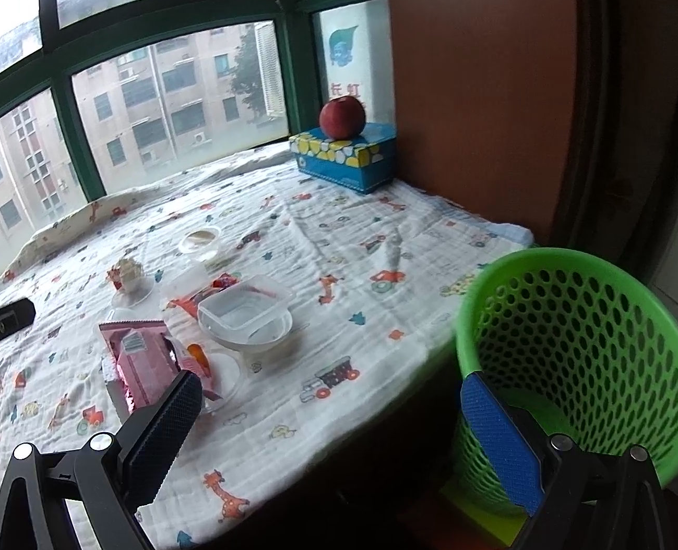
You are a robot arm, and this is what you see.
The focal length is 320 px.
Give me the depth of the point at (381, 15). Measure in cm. roughly 79.2 centimeters
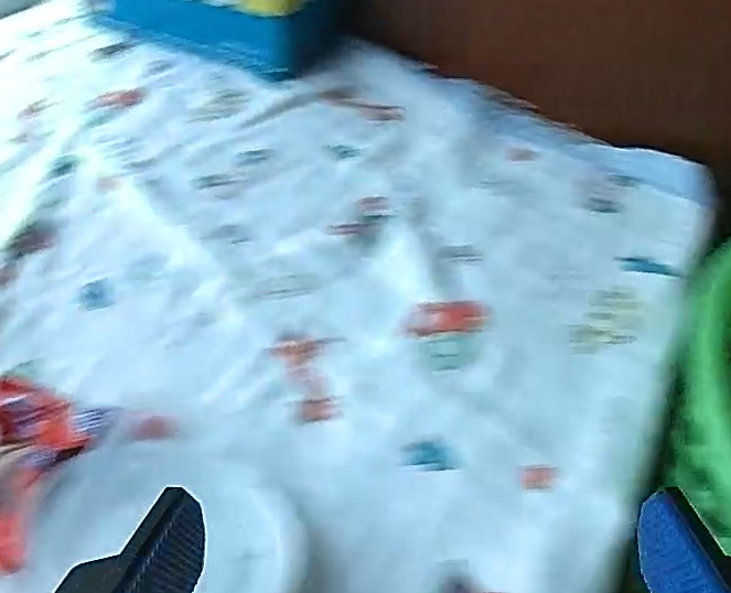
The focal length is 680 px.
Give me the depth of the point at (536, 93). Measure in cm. roughly 44.0 centimeters
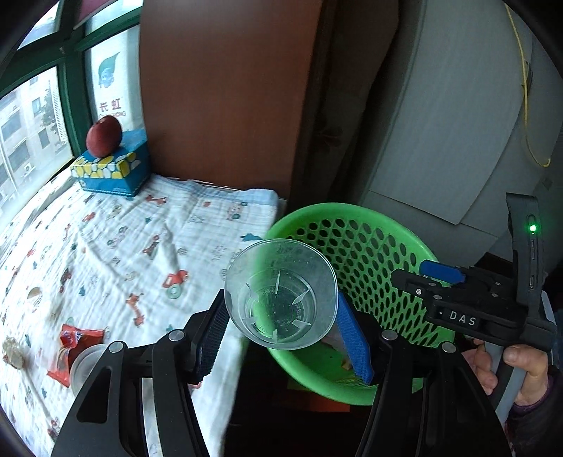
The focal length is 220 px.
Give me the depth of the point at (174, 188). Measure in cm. roughly 37.3 centimeters
